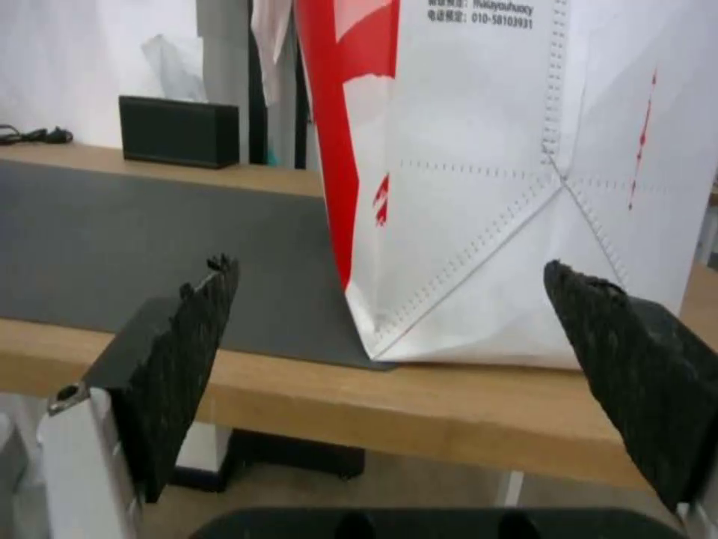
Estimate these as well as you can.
Q1. the bag located at 486,188 further from lens than pixel 118,216
Answer in JSON.
A1. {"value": false}

Q2. Which one is less deep in the scene, pixel 453,130 or pixel 179,260? Answer in JSON.
A2. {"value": "pixel 453,130"}

Q3. Which sits further from the lens, pixel 602,329 or pixel 247,337? Answer in JSON.
A3. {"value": "pixel 247,337"}

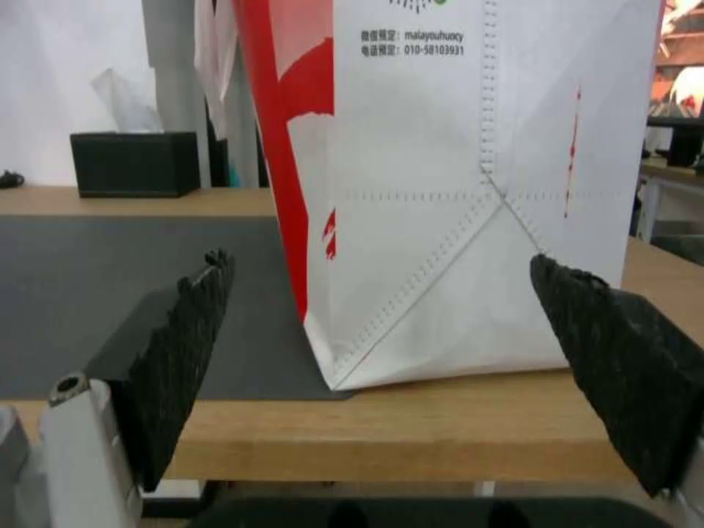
Q4. the bag located at 470,191 further from lens than pixel 52,453
Answer in JSON.
A4. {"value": true}

Q5. Which one is less deep in the scene, pixel 108,223 or the black tissue box located at 136,163? Answer in JSON.
A5. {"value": "pixel 108,223"}

Q6. Which sits further from the lens, pixel 14,268 or pixel 169,89? Answer in JSON.
A6. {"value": "pixel 169,89"}

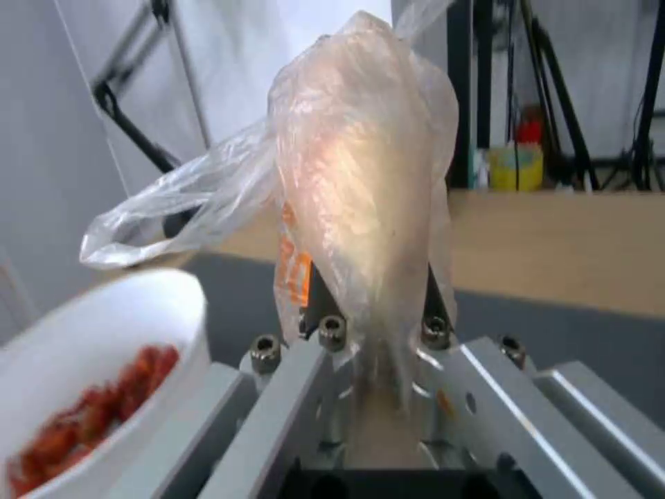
Q7. pixel 272,19 further from lens than pixel 52,215
Answer in JSON.
A7. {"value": false}

Q8. Which one is less deep in the scene, pixel 601,347 or pixel 247,30? Answer in JSON.
A8. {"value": "pixel 601,347"}

Q9. Which sits further from the lens, pixel 576,55 or pixel 590,350? Answer in JSON.
A9. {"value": "pixel 576,55"}

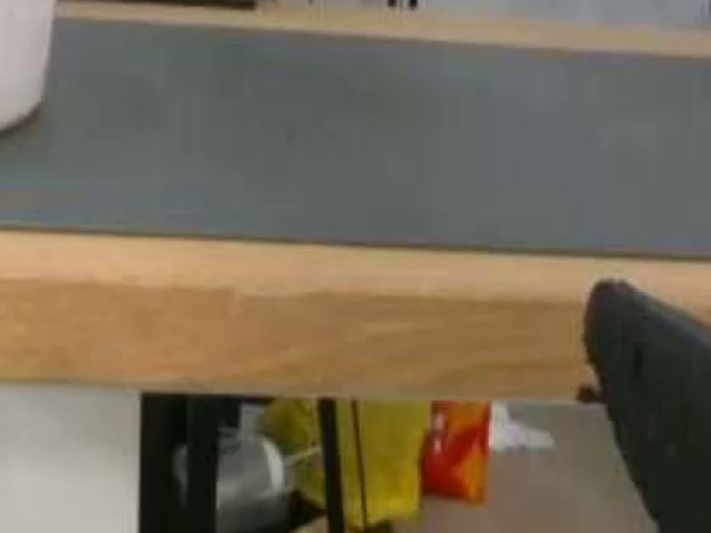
Q10. pixel 358,309 further from lens than pixel 160,515
Answer in JSON.
A10. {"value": false}

Q11. Which one is less deep in the scene, pixel 72,85 or pixel 389,311? Answer in JSON.
A11. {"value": "pixel 389,311"}

Q12. Which sits further from the lens, pixel 246,92 or pixel 185,336? Answer in JSON.
A12. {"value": "pixel 246,92"}

